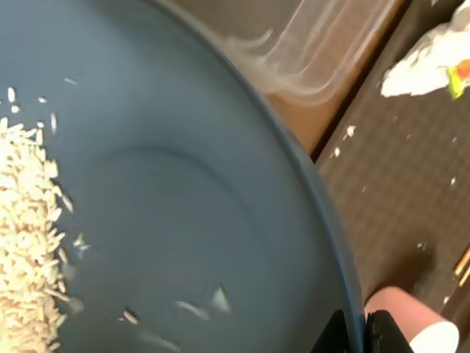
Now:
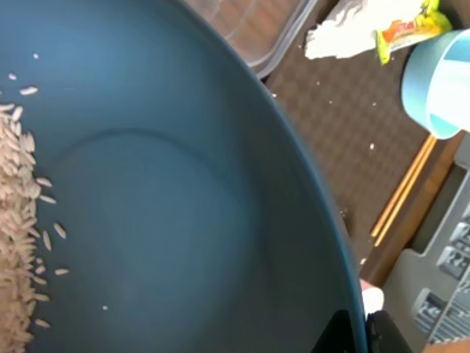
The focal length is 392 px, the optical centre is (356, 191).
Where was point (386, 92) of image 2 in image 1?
[467, 127]
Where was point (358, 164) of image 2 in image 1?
[439, 198]
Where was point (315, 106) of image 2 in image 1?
[393, 139]
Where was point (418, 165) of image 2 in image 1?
out of view
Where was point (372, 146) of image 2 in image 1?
[453, 180]
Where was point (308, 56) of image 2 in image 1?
[384, 93]
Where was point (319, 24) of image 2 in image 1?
[395, 64]
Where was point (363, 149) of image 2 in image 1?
[444, 184]
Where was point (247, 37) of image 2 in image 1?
[329, 78]
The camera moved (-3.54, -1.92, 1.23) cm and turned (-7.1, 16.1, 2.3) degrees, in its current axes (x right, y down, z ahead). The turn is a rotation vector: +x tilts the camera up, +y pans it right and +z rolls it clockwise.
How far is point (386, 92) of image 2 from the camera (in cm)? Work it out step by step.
In image 1: (467, 127)
Lens distortion: small
With the camera's turn undone = (467, 127) rotated by (7.1, -16.1, -2.3) degrees = (352, 77)
Parallax in x = 352 - 386 = -34 px
Pixels from centre = 352 - 356 = -4 px
Depth = (focal length * move right - pixels from centre * move ahead) / parallax = (392 * (-3.54) - (-4) * 1.23) / (-34) = (-1387.68 - (-4.92)) / (-34) = -1382.76 / (-34) = 40.7 cm
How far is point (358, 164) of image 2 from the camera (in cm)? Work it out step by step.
In image 1: (439, 198)
Lens distortion: small
With the camera's turn undone = (439, 198) rotated by (7.1, -16.1, -2.3) degrees = (327, 148)
Parallax in x = 327 - 358 = -31 px
Pixels from centre = 327 - 356 = -29 px
Depth = (focal length * move right - pixels from centre * move ahead) / parallax = (392 * (-3.54) - (-29) * 1.23) / (-31) = (-1387.68 - (-35.67)) / (-31) = -1352.01 / (-31) = 43.6 cm
